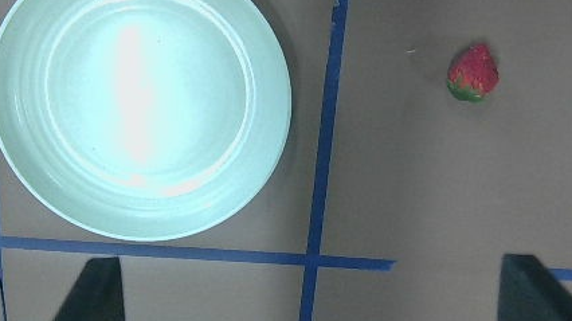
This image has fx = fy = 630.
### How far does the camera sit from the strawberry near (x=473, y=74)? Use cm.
about 40.3 cm

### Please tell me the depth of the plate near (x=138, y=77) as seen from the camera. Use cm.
about 42.1 cm

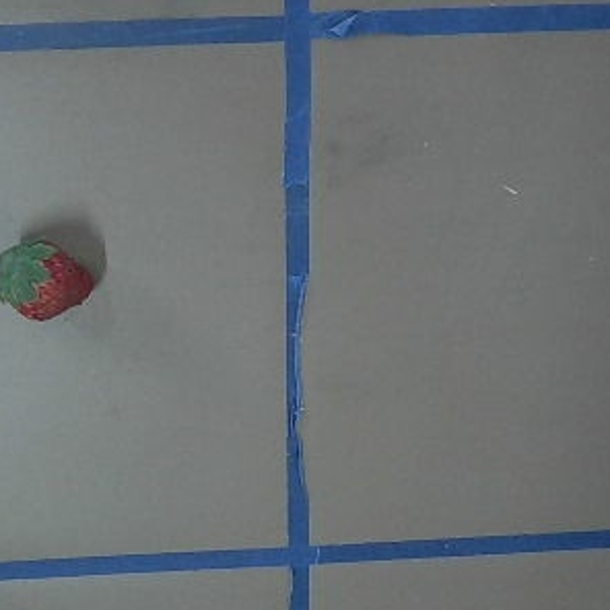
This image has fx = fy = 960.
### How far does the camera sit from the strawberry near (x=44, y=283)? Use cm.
about 36.3 cm

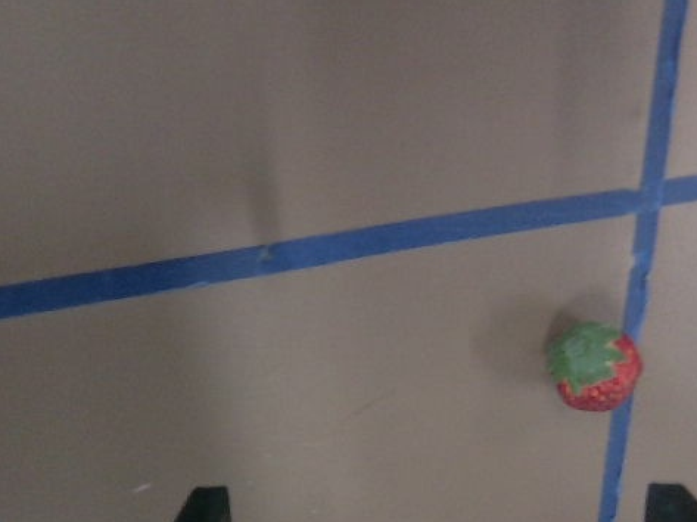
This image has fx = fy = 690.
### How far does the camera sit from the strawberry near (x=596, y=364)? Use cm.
about 23.6 cm

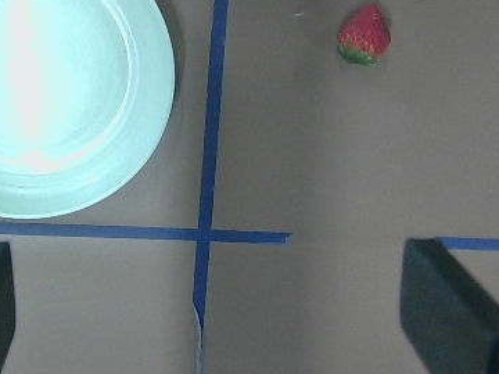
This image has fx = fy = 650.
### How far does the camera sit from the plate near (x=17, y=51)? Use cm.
about 42.1 cm

